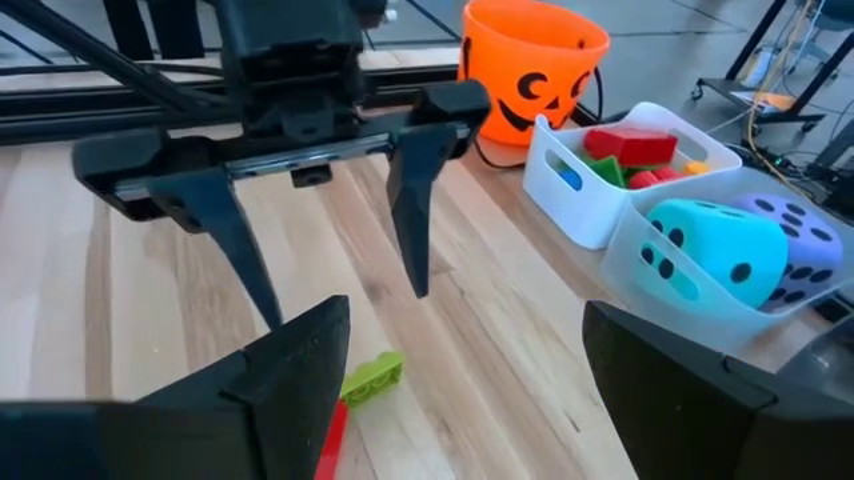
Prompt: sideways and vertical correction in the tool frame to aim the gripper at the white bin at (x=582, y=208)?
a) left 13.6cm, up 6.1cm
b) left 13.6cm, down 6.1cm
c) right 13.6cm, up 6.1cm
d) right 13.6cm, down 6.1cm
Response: d

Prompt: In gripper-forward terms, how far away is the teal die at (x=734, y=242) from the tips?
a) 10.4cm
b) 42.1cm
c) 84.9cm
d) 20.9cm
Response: d

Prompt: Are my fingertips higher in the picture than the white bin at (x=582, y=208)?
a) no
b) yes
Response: a

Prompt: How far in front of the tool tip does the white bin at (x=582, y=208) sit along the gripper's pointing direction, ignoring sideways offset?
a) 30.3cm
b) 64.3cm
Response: a

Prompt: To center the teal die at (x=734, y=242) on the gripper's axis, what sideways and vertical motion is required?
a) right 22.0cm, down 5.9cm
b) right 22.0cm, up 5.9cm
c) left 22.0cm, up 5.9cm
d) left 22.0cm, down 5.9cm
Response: a

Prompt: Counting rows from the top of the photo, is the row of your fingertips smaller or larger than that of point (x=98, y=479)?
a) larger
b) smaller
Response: b

